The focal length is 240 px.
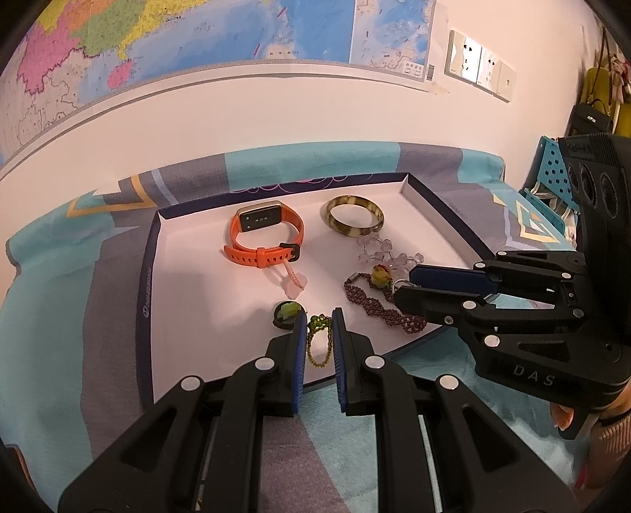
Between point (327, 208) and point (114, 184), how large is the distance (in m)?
0.267

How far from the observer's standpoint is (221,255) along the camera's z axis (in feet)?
0.662

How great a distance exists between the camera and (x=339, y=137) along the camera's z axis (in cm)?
30.8

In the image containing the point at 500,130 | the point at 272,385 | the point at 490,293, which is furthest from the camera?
the point at 500,130

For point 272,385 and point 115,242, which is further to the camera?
point 115,242

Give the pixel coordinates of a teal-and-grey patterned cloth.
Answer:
(59, 296)

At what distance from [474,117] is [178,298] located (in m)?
0.557

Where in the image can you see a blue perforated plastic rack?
(552,173)

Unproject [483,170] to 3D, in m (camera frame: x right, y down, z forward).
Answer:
(0.376, -0.189, 0.431)

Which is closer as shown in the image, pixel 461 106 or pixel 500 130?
pixel 461 106

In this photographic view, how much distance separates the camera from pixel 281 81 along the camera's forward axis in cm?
23.0

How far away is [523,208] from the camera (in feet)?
1.098

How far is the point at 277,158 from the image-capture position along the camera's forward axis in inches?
10.99

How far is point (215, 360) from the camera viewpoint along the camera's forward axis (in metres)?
0.139

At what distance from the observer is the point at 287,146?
28.5 cm

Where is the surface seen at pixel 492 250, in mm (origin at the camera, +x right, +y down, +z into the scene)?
(213, -4, 239)

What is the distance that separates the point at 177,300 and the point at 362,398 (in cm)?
16.0

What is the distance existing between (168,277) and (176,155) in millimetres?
157

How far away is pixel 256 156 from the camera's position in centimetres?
27.1

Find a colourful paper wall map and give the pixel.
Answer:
[196,35]
